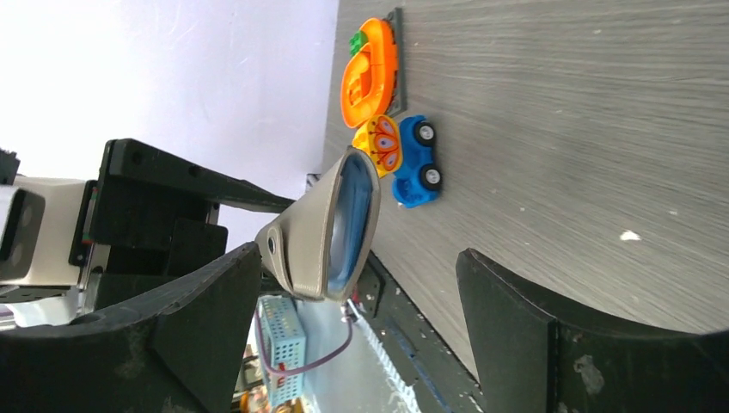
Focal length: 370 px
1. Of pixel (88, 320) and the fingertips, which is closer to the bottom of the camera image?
pixel (88, 320)
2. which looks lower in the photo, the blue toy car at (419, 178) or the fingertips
the fingertips
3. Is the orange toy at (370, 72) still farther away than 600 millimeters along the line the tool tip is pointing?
no
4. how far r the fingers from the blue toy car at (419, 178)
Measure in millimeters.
245 millimeters
